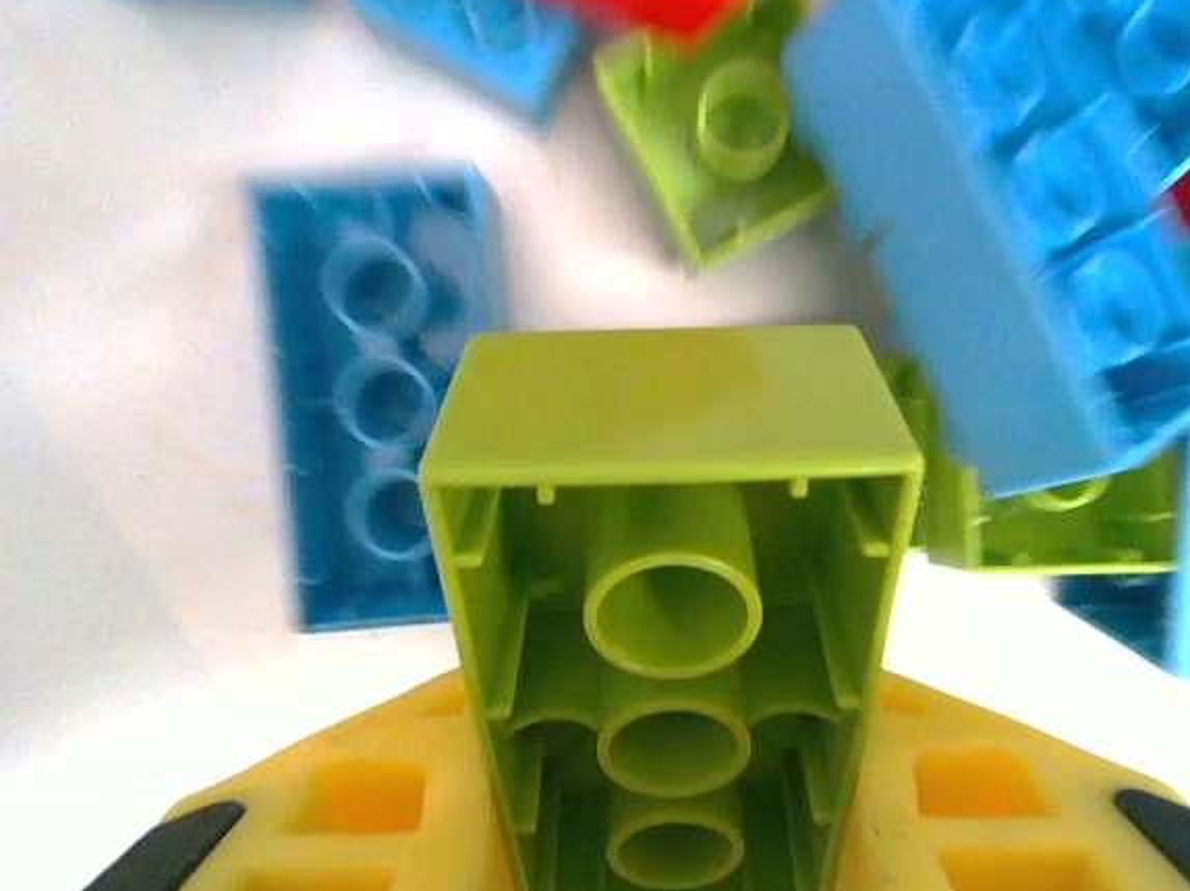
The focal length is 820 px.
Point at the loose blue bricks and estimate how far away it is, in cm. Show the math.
Pixel: (374, 398)
Opposite edges: (371, 178), (413, 622)
Apparent span = √((413 - 371)² + (622 - 178)²) = 446 px
True span ≈ 6.2 cm
Distance from the camera = focal length · true span / apparent span = 820 · 6.2 / 446 = 11.4 cm
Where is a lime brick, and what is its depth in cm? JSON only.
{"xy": [674, 533], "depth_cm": 5.3}
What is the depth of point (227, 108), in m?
0.13
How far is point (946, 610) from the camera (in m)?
0.14
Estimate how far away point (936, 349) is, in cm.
10.0
